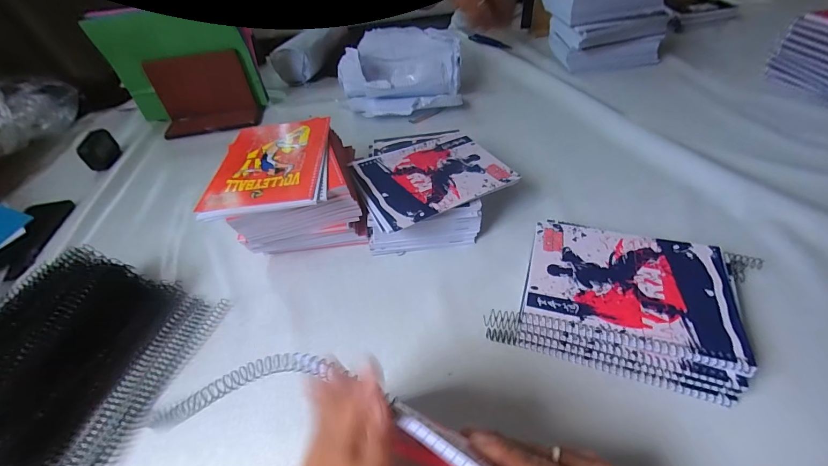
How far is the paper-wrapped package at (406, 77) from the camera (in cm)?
81.0
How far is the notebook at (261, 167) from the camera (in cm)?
49.9
